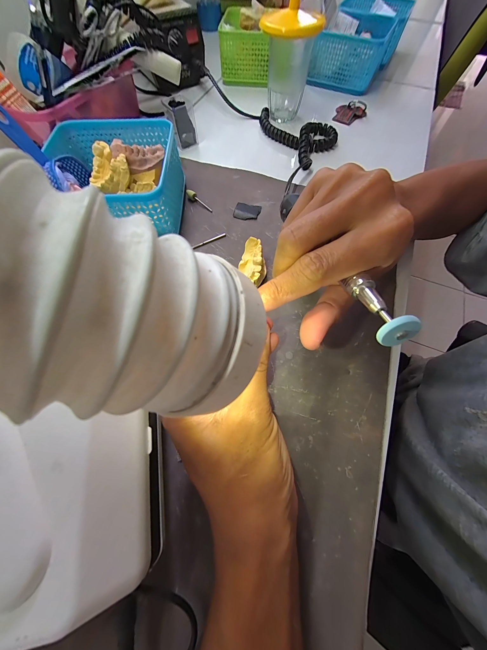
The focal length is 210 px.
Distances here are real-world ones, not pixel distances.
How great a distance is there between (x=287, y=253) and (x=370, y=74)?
0.51 meters

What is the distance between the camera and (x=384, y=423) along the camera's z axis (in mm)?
173

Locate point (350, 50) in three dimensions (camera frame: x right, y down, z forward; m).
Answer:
(0.179, -0.461, 0.355)

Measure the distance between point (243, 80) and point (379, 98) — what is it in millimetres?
277

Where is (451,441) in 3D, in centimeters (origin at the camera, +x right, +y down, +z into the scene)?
(21.7, 12.1, 22.0)

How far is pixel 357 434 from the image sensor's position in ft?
0.56

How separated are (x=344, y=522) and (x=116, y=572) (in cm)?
14.0

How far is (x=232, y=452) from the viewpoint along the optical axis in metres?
0.10

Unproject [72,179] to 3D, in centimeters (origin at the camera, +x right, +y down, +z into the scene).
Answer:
(-18.3, -15.5, 22.6)

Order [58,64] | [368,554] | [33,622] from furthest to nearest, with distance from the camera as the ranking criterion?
[58,64], [368,554], [33,622]

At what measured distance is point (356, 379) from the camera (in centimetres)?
18.7

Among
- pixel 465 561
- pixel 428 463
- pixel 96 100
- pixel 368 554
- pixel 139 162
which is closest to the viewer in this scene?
pixel 368 554

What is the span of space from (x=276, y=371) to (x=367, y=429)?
8.5 cm

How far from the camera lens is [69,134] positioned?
0.24 m

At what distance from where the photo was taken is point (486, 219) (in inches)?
9.31

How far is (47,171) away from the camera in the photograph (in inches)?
8.17

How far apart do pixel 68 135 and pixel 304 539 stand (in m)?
0.45

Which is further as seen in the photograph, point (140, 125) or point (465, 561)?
point (140, 125)

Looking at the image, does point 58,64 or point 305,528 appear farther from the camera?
point 58,64

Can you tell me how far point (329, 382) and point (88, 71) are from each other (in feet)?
1.53

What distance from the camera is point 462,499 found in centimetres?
16.6

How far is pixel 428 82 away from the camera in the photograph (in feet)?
1.70

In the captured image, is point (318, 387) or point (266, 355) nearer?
point (266, 355)
